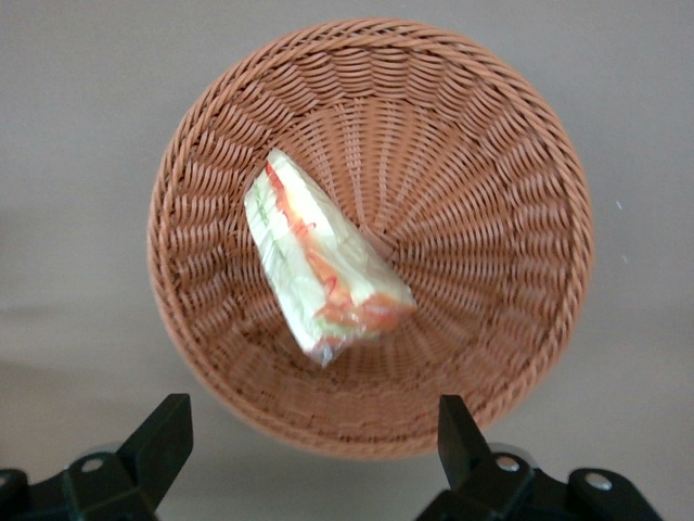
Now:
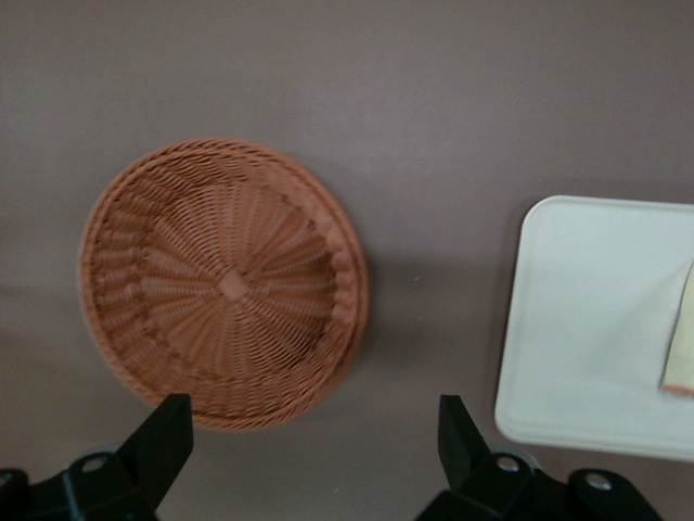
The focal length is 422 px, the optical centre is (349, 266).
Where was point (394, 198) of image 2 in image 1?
[582, 93]
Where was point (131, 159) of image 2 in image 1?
[193, 92]
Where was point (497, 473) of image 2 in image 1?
on the gripper
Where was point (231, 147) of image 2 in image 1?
[369, 30]
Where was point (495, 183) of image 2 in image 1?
out of view
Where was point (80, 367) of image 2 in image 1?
[154, 400]
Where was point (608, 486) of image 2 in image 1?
on the gripper
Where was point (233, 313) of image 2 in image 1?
hidden
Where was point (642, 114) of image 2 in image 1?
out of view
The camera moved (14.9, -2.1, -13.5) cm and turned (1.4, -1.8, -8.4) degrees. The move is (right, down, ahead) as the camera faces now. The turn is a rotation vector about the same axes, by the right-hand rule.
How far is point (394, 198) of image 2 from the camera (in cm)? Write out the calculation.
Same point in image 1: (582, 93)
Lens distortion: small
With the camera's turn undone = (582, 93) rotated by (-1.4, 1.8, 8.4) degrees = (620, 139)
Shift in x = 620 - 394 = 226 px
Pixels from centre = 620 - 349 = 271 px
Depth = (focal length * move right - pixels from centre * move ahead) / shift = (422 * 14.9 - 271 * (-13.5)) / 226 = (6287.8 - (-3658.5)) / 226 = 9946.3 / 226 = 44.0 cm
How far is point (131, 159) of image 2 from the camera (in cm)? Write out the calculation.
Same point in image 1: (193, 92)
Lens distortion: small
With the camera's turn undone = (193, 92) rotated by (-1.4, 1.8, 8.4) degrees = (235, 86)
Shift in x = 235 - 131 = 104 px
Pixels from centre = 235 - 349 = -114 px
Depth = (focal length * move right - pixels from centre * move ahead) / shift = (422 * 14.9 - (-114) * (-13.5)) / 104 = (6287.8 - 1539) / 104 = 4748.8 / 104 = 45.7 cm
